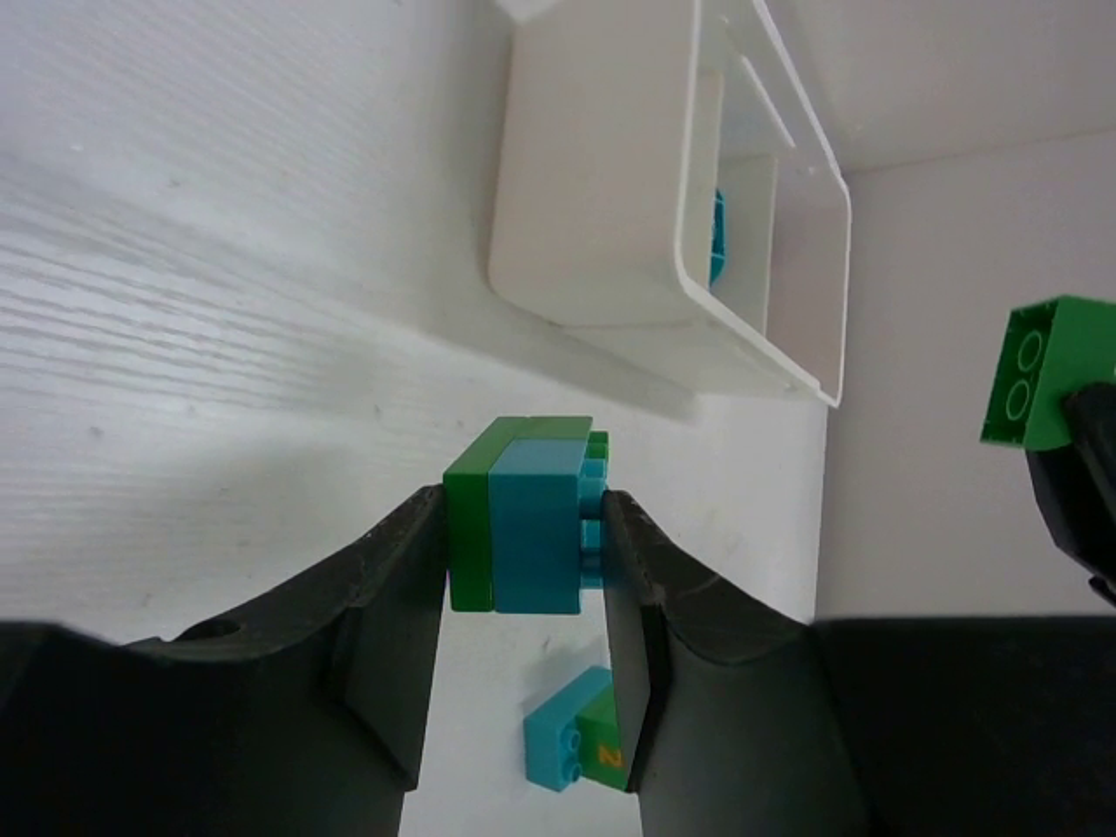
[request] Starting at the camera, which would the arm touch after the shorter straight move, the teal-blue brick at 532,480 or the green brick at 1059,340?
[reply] the teal-blue brick
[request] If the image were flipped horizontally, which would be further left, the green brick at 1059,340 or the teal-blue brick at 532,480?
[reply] the green brick
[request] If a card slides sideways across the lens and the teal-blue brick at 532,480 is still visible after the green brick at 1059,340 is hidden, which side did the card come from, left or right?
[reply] right
